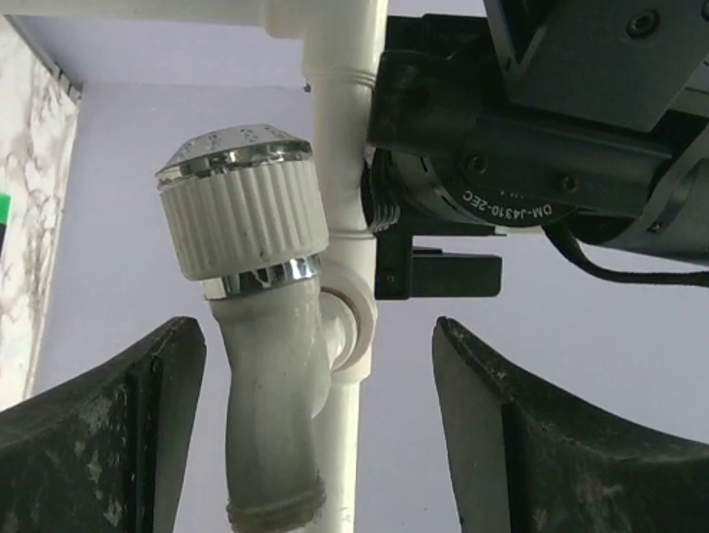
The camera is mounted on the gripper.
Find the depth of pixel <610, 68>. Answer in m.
0.123m
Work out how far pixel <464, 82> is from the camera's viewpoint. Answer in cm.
15.1cm
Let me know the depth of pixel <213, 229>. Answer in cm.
12.3cm
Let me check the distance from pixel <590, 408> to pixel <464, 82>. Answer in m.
0.097m
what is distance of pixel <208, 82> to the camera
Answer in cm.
81.3cm
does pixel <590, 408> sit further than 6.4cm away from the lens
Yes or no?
Yes
